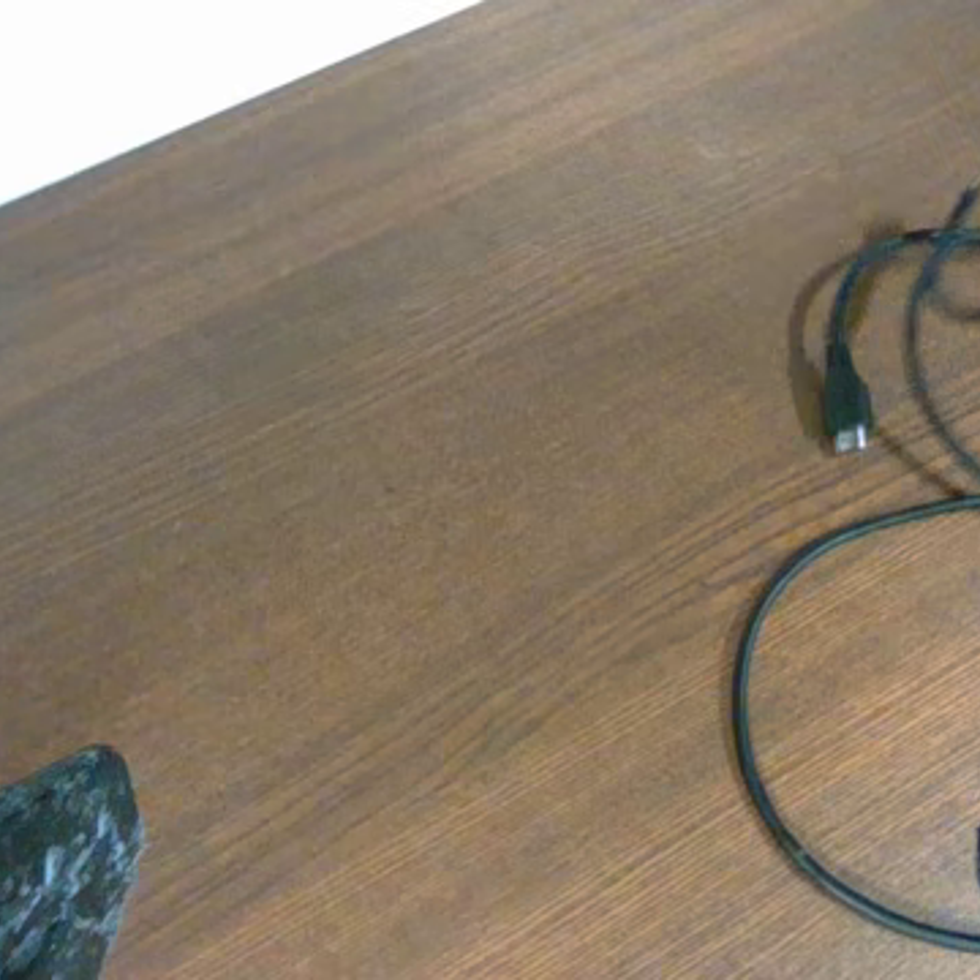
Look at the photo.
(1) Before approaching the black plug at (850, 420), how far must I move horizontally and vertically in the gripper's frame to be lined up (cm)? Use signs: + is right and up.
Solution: 12.2, -7.3
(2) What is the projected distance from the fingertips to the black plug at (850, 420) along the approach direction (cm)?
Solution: 29.9
